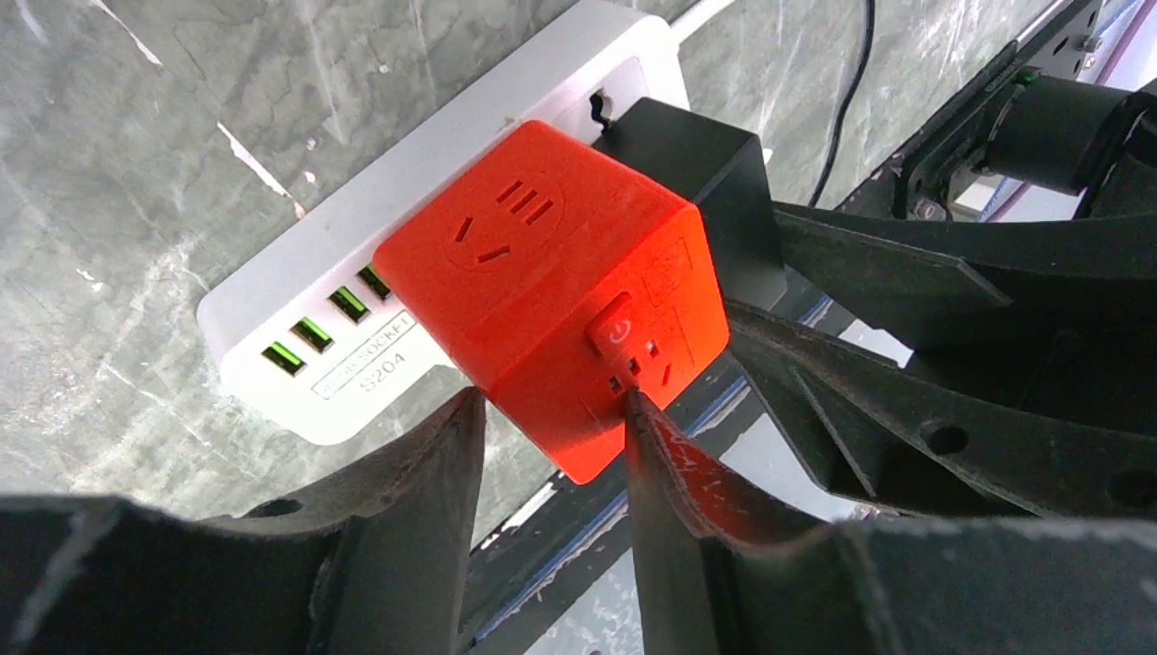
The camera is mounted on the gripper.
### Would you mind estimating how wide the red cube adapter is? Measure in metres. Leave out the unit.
0.078

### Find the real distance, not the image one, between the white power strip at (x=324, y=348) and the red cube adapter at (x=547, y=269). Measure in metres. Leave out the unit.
0.074

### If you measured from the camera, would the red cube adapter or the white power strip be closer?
red cube adapter

